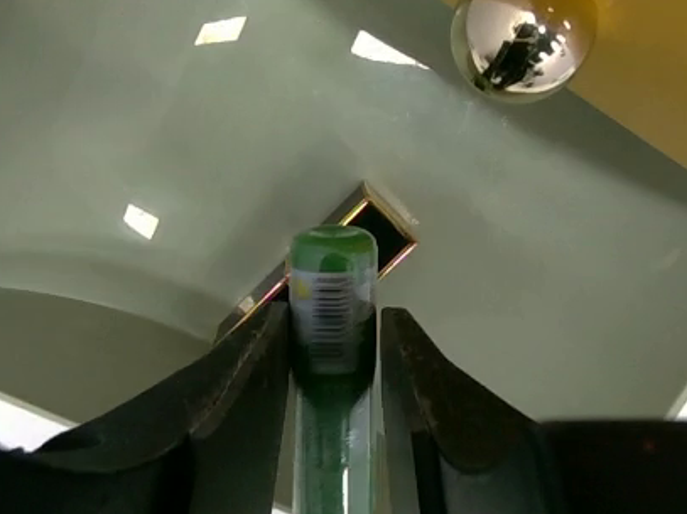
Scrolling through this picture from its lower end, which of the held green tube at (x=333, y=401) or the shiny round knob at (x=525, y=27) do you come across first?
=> the held green tube
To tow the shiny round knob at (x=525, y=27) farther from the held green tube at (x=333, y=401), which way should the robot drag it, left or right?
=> right
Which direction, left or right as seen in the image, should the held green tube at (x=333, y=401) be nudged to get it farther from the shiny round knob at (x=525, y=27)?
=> left
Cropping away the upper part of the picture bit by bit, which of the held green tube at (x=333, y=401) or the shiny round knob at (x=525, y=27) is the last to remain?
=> the held green tube
